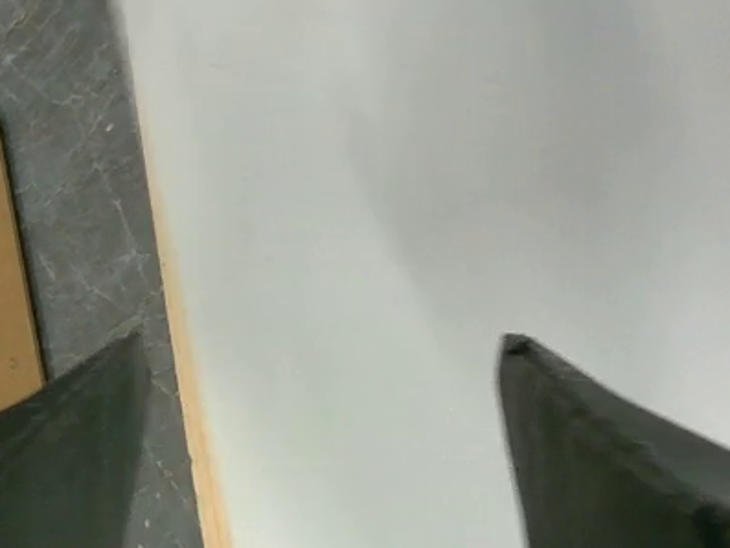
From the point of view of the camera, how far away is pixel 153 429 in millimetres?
294

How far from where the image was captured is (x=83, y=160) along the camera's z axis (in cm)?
29.6

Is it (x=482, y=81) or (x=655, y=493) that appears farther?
(x=482, y=81)

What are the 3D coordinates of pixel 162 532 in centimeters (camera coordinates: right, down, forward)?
(-7.6, 9.7, 29.5)

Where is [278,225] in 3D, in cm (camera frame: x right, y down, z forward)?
(-3.0, -1.7, 26.9)

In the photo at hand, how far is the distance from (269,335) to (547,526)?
0.548 feet

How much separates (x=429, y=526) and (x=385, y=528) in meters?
0.015

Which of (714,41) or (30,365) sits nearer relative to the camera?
(714,41)

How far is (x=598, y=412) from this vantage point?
105 mm

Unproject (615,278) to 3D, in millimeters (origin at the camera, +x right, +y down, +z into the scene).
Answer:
(72, 1, 233)

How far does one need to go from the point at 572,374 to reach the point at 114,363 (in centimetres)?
7.1

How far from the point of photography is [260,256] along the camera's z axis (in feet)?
0.892

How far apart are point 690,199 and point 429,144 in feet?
0.253

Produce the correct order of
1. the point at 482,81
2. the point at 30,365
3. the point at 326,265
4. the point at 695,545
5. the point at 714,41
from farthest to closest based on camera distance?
the point at 30,365 > the point at 326,265 > the point at 482,81 > the point at 714,41 > the point at 695,545

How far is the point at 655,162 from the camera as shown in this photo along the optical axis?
0.227 metres

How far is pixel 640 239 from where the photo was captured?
22.9cm

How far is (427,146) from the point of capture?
0.818 ft

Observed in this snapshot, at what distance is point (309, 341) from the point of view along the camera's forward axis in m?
0.268

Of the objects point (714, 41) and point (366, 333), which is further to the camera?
point (366, 333)

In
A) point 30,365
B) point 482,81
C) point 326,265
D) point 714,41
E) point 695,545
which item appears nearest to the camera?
point 695,545

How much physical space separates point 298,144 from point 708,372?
0.468ft

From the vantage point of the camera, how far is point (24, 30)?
0.993 feet

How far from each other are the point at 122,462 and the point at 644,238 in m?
0.162
